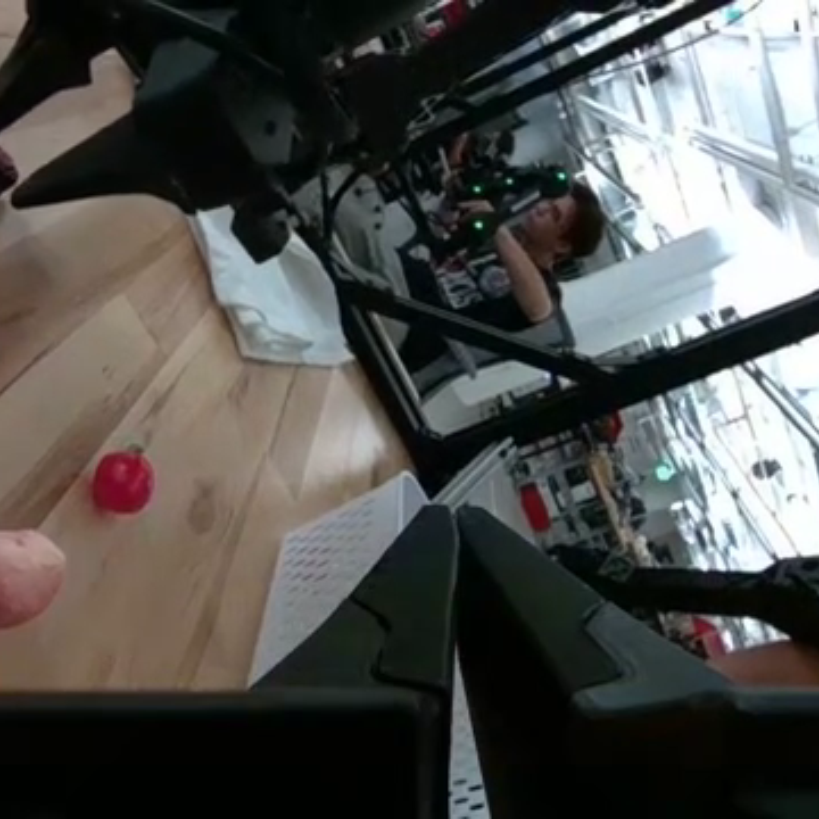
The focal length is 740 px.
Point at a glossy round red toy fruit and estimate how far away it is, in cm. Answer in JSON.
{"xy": [123, 481], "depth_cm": 30.1}
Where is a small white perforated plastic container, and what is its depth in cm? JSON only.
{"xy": [340, 544], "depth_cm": 40.9}
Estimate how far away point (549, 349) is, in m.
0.78
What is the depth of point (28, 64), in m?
0.28
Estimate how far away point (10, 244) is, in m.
0.31
